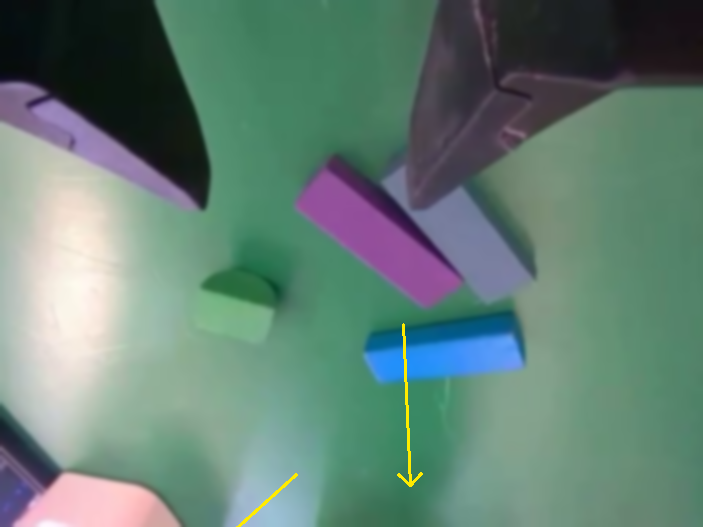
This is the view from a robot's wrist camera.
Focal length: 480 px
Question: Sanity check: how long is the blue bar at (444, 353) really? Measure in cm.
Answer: 7.7 cm

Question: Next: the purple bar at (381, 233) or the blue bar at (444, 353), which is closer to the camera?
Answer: the purple bar

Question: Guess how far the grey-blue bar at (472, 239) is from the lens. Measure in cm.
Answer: 18.7 cm

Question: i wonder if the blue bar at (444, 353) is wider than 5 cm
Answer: no

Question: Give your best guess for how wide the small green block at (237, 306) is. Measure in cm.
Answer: 3.9 cm

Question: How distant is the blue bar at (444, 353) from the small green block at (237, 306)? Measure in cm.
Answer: 10.3 cm

